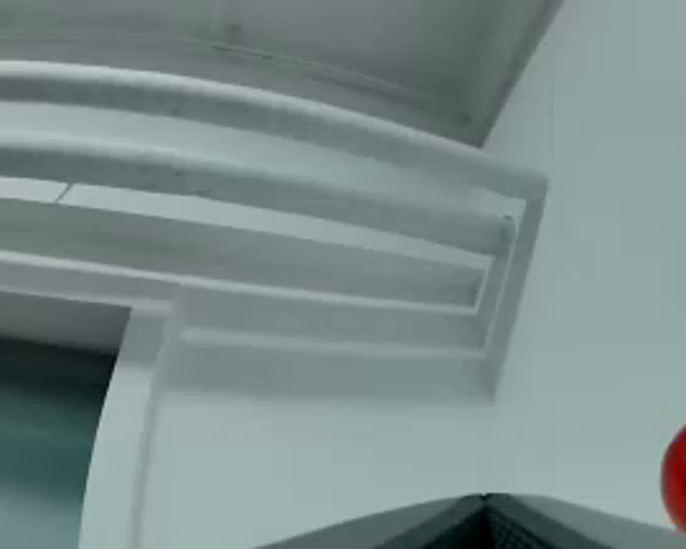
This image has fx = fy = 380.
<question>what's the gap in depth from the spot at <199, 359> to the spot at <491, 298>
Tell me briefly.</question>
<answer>Roughly 6.6 in.</answer>
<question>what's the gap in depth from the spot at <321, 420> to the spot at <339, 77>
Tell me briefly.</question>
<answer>Roughly 33.9 in.</answer>
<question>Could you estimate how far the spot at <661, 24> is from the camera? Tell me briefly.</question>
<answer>Estimated at 23.7 in.</answer>
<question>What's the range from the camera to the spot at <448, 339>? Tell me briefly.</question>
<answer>Somewhere near 45.8 in.</answer>
